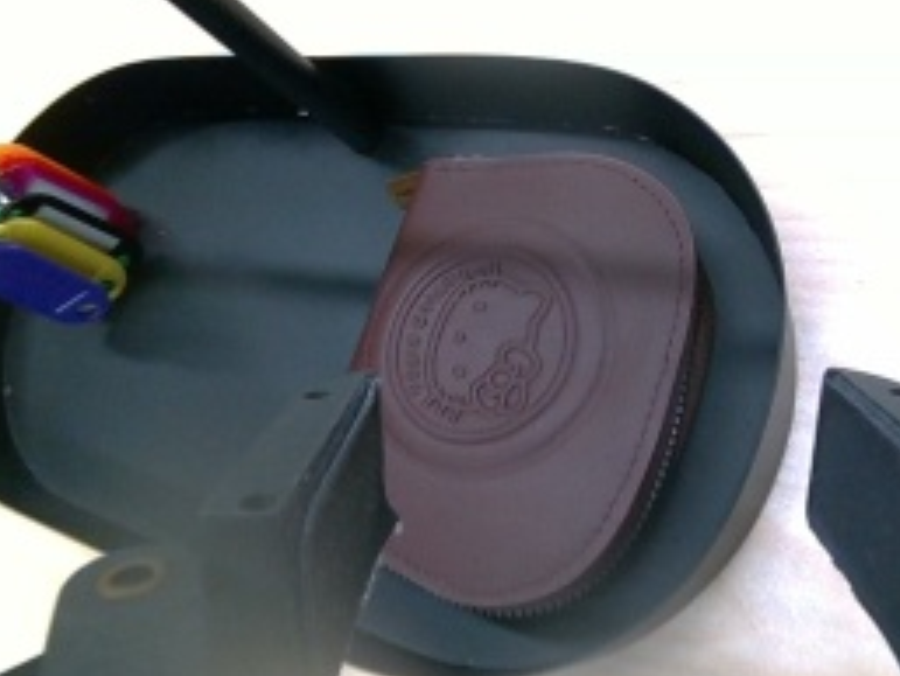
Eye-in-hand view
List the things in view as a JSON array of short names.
["dark oval tray", "brown zippered case", "colorful plastic tags", "dark rod", "gripper jaws", "pale surface"]

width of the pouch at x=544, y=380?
about 82mm

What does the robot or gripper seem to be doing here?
Picking up or placing an item in a tray

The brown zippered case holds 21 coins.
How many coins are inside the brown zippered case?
21 coins

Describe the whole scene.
A dark oval tray with raised sides sits on a pale surface, holding a brown zippered case with an embossed round cartoon design. A bunch of colorful plastic tags is at the left side of the tray. Dark gripper jaws reach in from the bottom and right of the view.

